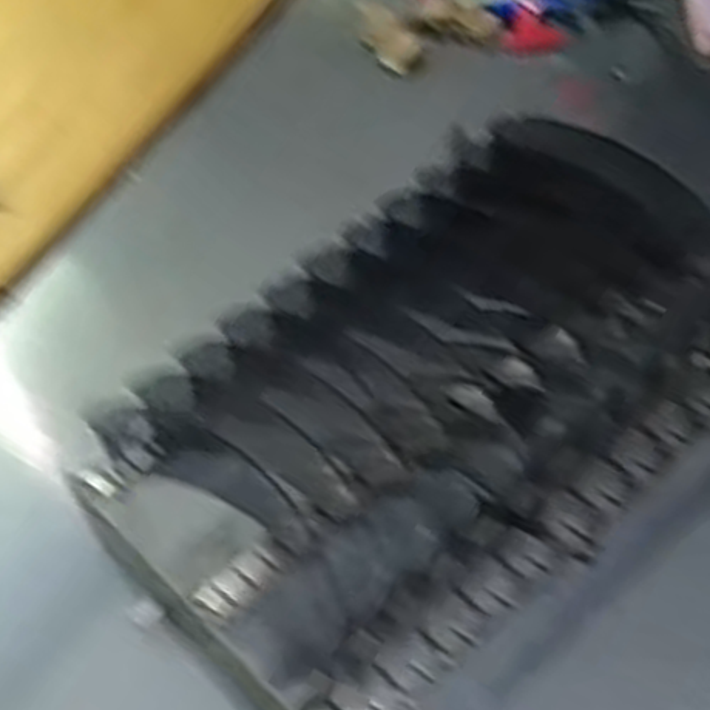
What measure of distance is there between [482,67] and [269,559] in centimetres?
40.6

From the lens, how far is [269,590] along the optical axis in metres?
0.546

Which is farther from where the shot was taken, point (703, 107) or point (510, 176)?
point (703, 107)

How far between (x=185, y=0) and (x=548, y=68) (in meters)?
0.255

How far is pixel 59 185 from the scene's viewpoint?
0.774 metres

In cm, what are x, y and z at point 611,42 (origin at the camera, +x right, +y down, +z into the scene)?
(17.2, -20.9, 82.0)

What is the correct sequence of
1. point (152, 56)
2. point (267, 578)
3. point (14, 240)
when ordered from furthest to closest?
point (152, 56), point (14, 240), point (267, 578)

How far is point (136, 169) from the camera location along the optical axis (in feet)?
2.525

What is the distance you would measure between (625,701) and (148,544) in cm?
26.2

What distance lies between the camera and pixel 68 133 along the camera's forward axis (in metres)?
0.800

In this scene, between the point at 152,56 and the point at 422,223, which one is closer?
the point at 422,223

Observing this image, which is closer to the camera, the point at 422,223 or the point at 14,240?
the point at 422,223

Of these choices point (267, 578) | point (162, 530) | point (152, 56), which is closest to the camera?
point (267, 578)

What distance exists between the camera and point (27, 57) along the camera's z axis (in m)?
0.827

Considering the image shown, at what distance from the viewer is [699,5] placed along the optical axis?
0.832 m

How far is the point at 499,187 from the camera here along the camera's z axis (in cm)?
58.6

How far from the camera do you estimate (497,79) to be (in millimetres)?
814

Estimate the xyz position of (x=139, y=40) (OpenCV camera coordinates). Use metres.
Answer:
(-0.146, -0.213, 0.843)

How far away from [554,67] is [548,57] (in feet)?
0.040

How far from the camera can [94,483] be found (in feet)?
1.906

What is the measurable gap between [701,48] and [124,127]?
383 mm

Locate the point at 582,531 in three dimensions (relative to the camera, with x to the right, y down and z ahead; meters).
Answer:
(0.103, 0.080, 0.550)

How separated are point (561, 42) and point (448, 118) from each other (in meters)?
0.099
